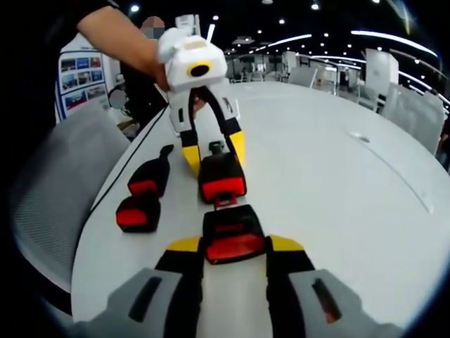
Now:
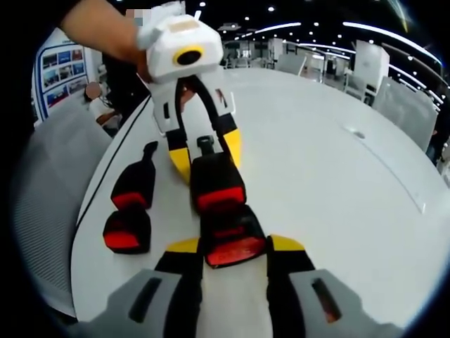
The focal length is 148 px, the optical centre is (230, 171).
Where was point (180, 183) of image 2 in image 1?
[191, 178]
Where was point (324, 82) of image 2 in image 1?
[338, 94]
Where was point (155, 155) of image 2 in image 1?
[171, 155]
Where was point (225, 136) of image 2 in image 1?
[231, 137]
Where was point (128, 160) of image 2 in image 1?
[145, 158]
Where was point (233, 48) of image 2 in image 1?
[248, 62]
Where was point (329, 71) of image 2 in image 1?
[342, 83]
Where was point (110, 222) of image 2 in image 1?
[124, 203]
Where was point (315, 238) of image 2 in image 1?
[312, 228]
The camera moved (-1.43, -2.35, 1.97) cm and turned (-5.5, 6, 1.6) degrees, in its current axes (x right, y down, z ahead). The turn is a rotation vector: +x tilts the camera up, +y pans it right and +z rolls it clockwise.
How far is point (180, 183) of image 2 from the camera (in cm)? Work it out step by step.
In image 1: (191, 178)
Lens distortion: small
Without the rotation = (191, 178) rotated by (5.5, -6, -1.6) degrees = (174, 165)
Shift in y = 165 - 183 = -18 px
Pixels from centre = 165 - 171 = -6 px
Depth = (focal length · move down - pixels from centre · move ahead) / shift = (148 · (-2.35) - (-6) · 1.97) / (-18) = (-347.8 - (-11.82)) / (-18) = -335.98 / (-18) = 18.7 cm
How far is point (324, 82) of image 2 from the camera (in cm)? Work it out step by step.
In image 1: (338, 94)
Lens distortion: too large to triangulate
Depth by eye ≈ 384.1 cm
